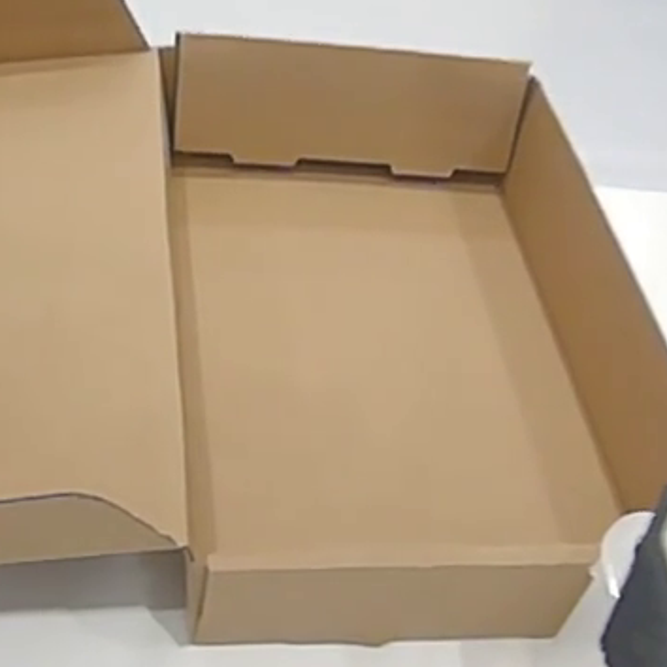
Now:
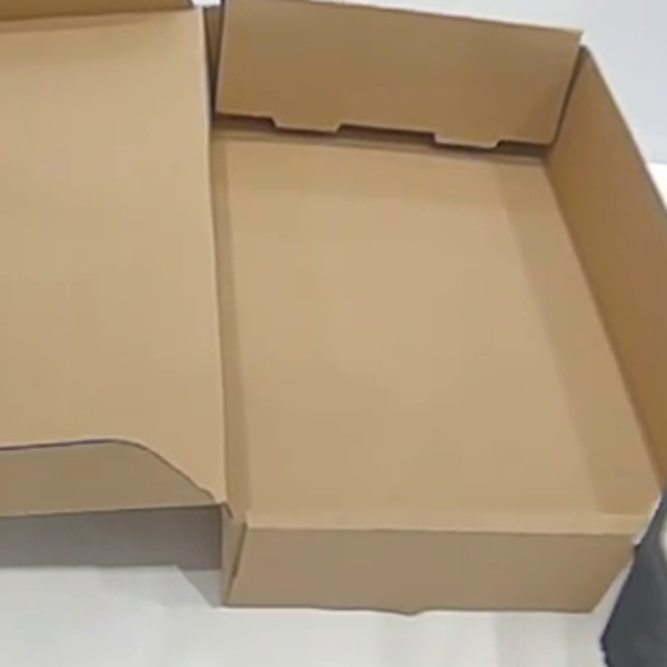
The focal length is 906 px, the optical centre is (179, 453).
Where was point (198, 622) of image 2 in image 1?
[167, 662]
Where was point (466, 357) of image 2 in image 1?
[426, 386]
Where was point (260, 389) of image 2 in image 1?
[224, 425]
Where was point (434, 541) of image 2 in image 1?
[394, 576]
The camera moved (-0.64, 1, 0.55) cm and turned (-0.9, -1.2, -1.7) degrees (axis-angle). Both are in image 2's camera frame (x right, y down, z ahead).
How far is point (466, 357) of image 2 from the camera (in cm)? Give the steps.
Same point in image 1: (426, 386)
Lens distortion: small
Corrected for the turn = (426, 386) rotated by (0.9, 1.2, 1.7) degrees = (449, 379)
Parallax in y = 379 - 357 = 22 px
Pixels from centre = 379 - 453 = -74 px
Depth = (focal length · move down - pixels from centre · move ahead) / parallax = (906 · 1 - (-74) · 0.55) / 22 = (906 - (-40.7)) / 22 = 946.7 / 22 = 43.0 cm
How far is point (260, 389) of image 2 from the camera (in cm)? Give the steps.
Same point in image 1: (224, 425)
Lens distortion: small
Corrected for the turn = (224, 425) rotated by (0.9, 1.2, 1.7) degrees = (244, 412)
Parallax in y = 412 - 389 = 23 px
Pixels from centre = 412 - 453 = -41 px
Depth = (focal length · move down - pixels from centre · move ahead) / parallax = (906 · 1 - (-41) · 0.55) / 23 = (906 - (-22.55)) / 23 = 928.55 / 23 = 40.4 cm
